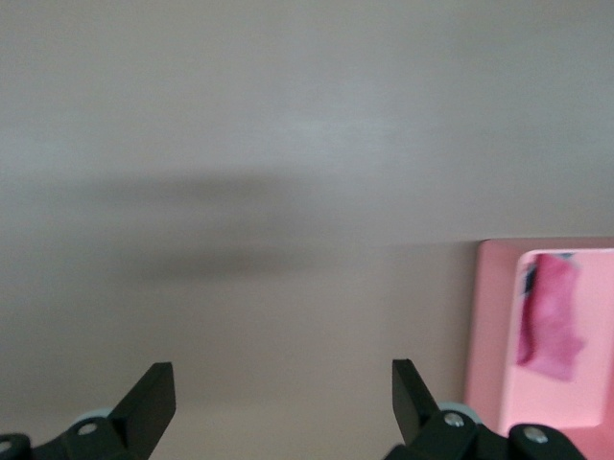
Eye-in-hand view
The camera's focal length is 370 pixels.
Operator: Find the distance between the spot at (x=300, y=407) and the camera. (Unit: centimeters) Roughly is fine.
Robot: The camera is 53 cm from the spot at (x=300, y=407).
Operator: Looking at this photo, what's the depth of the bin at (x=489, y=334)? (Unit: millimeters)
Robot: Close to 483 mm.
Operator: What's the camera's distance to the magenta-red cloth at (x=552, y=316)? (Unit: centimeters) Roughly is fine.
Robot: Looks like 49 cm.
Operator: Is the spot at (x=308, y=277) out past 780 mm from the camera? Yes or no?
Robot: No.
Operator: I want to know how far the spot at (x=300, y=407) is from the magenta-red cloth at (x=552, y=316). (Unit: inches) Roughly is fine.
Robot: It comes to 14 in.
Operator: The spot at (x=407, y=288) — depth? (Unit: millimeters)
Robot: I'd estimate 509 mm.
